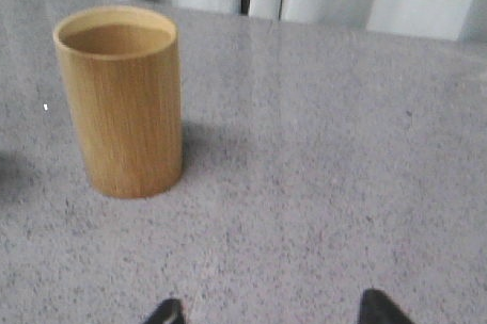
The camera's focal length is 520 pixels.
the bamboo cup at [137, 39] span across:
3.0 inches.
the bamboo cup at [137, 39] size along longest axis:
5.6 inches.
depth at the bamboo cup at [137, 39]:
15.7 inches.
